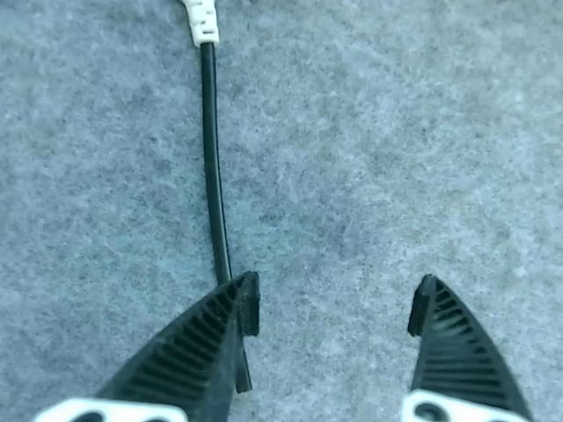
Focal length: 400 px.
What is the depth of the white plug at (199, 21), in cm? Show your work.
Actual span ≈ 1.1 cm
Endpoints: (189, 23), (216, 20)
Apparent span = √((216 - 189)² + (23 - 20)²) = 27 px
Depth = focal length · actual span / apparent span = 400 · 1.1 / 27 = 16.3 cm
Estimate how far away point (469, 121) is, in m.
0.16
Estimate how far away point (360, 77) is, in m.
0.16
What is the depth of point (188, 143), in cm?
15.3
